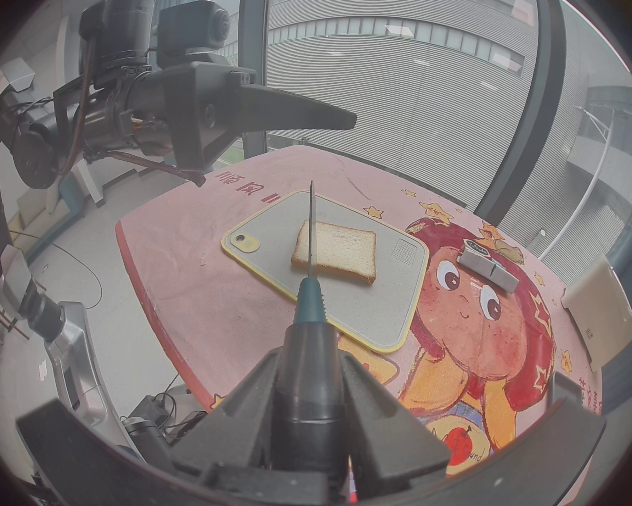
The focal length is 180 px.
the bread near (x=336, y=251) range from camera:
0.225 metres
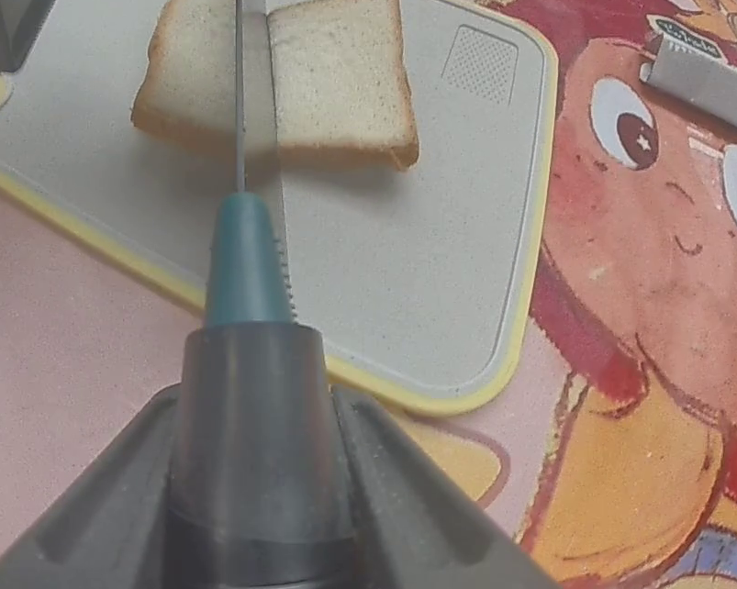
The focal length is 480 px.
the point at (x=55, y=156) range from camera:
0.135 metres
